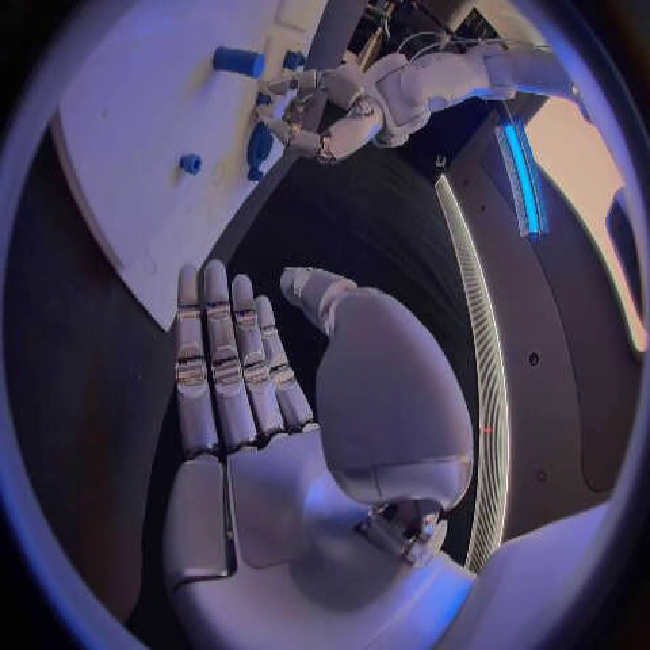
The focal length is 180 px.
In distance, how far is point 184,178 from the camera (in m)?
0.12

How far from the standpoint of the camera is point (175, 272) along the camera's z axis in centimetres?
16.5

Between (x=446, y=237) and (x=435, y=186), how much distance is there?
1.39 meters

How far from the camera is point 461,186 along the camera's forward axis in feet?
6.31

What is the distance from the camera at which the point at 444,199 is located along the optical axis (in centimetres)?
223.3

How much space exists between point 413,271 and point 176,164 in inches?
57.58

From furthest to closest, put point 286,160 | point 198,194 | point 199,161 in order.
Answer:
1. point 286,160
2. point 198,194
3. point 199,161

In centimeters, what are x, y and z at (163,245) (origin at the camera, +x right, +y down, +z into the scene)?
(-14.8, -5.9, 12.7)

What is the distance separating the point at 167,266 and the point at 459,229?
9.428 ft

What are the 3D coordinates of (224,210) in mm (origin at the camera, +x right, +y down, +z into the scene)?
(-142, -135, 228)

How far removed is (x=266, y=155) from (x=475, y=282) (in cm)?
229.7

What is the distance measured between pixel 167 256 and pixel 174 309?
7.0 centimetres

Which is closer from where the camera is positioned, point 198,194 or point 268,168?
point 198,194

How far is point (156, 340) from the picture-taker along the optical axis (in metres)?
0.17

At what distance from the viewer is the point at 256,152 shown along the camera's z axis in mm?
217

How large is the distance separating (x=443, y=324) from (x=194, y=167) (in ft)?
5.14

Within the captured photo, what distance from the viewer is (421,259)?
1.39m

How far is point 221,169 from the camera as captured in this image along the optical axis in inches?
6.74

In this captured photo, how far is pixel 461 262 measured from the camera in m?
1.83

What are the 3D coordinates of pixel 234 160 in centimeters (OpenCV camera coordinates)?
(-11.4, -17.5, 19.0)

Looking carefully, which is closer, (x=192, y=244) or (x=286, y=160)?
(x=192, y=244)

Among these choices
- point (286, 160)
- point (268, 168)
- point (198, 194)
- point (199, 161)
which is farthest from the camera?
point (286, 160)

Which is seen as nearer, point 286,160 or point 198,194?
point 198,194
